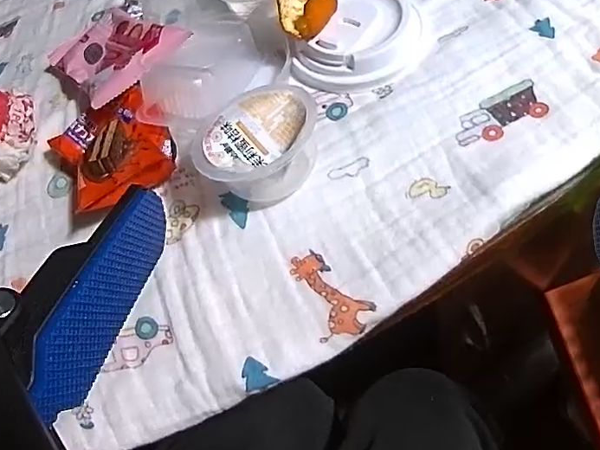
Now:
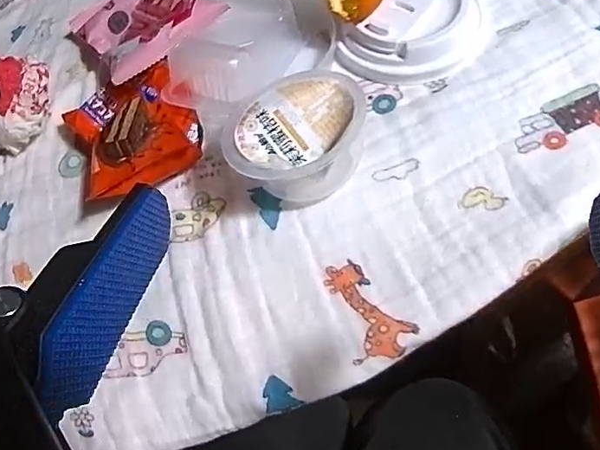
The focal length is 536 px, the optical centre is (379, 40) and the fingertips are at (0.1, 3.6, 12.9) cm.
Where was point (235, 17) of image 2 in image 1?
[198, 42]
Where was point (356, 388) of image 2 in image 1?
[325, 367]
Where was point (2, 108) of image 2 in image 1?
out of view
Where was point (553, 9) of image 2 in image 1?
[490, 15]
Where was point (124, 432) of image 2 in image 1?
[121, 421]
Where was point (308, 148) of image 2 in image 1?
[267, 153]
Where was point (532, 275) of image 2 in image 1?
[480, 255]
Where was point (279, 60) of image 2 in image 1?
[240, 77]
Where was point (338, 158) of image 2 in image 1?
[294, 160]
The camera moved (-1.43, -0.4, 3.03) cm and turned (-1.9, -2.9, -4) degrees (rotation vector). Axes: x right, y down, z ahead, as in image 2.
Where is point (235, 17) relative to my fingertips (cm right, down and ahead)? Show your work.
Same point in image 1: (198, 42)
Lens distortion: small
Corrected for the turn = (198, 42) rotated by (1.9, 2.9, 4) degrees = (228, 13)
Disparity in x = 228 − 235 = -7 px, too small to triangulate
Depth ≈ 29.0 cm
Right of the camera ≈ -8.0 cm
Down from the camera ≈ -1.3 cm
Offset = (right, down, depth) − fingertips = (-8.0, -1.3, 29.0) − (0.1, 3.6, 12.9) = (-8.1, -4.9, 16.1) cm
Is that point where the fingertips would close? no
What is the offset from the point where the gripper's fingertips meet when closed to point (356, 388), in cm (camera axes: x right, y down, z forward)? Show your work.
Same point in image 1: (325, 367)
Lens distortion: too large to triangulate
Depth ≈ 18.7 cm
Right of the camera ≈ -1.0 cm
Down from the camera ≈ 14.4 cm
Offset = (right, down, depth) − fingertips = (-1.0, 14.4, 18.7) − (0.1, 3.6, 12.9) = (-1.1, 10.8, 5.8) cm
Is that point where the fingertips would close? no
